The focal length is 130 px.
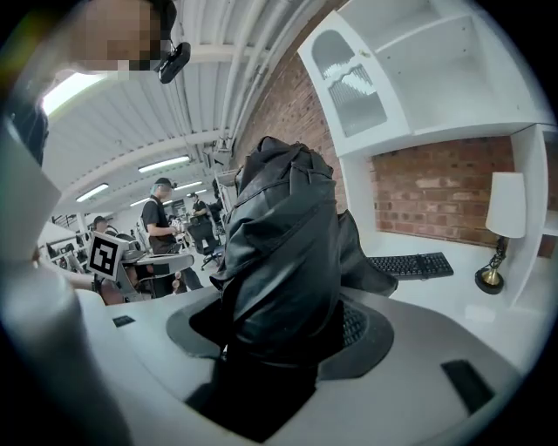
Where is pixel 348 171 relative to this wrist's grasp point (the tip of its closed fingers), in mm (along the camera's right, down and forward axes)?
(310, -269, 413)

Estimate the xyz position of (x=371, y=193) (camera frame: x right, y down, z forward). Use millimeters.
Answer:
(508, -146, 629)

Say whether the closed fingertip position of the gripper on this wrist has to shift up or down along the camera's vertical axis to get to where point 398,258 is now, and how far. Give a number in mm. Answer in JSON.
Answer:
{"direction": "down", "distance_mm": 112}

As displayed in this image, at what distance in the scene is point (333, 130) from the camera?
0.46 metres

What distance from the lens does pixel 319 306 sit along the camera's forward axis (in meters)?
0.06

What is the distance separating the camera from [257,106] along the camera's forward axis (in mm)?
1490

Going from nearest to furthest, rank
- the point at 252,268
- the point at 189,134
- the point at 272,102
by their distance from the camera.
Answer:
the point at 252,268 → the point at 272,102 → the point at 189,134

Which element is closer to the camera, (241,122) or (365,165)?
(365,165)

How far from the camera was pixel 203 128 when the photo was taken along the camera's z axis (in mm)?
2157

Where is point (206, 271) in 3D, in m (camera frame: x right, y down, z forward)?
(-1.553, 1.089, 2.500)

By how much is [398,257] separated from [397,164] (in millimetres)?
460

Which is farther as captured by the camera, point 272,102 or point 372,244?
point 272,102

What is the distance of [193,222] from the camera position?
227.6 centimetres

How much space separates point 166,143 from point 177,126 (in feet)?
1.56

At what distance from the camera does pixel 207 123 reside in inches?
79.89

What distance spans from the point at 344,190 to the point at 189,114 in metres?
2.63

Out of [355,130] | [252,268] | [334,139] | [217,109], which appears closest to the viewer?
[252,268]

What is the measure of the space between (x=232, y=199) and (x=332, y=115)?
6.904 feet

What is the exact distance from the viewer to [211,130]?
231.8cm

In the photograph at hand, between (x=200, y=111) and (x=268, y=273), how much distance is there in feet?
9.11

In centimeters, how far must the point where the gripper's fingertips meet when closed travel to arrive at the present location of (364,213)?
66.2

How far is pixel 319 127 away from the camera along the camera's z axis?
2.770 ft

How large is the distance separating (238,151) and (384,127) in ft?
10.42

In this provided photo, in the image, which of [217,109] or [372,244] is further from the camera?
[217,109]

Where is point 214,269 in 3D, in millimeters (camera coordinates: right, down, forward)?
(-1396, 1059, 2568)

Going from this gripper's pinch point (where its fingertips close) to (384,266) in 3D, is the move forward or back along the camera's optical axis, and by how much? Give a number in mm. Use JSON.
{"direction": "forward", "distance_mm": 338}

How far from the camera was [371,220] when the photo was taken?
0.64m
